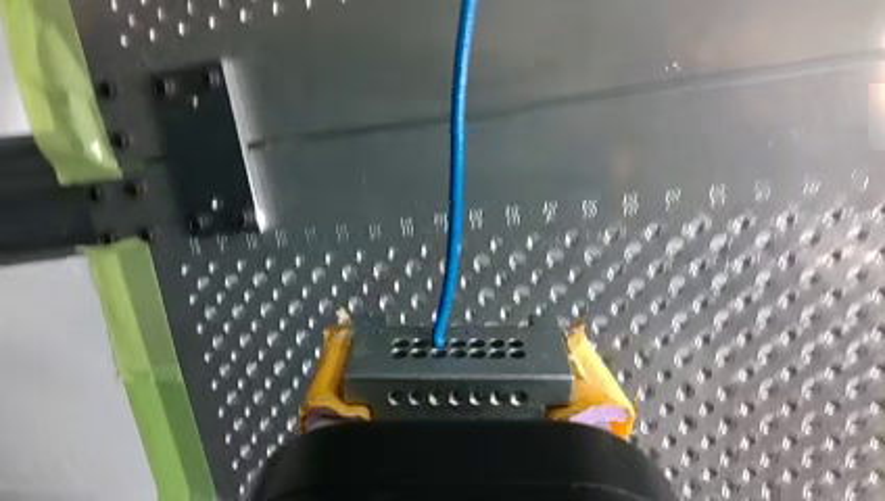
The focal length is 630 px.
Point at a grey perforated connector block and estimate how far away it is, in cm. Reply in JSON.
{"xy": [495, 376], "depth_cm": 11.1}
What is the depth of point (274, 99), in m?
0.349
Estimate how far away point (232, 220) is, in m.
0.371
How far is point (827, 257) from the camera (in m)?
0.299
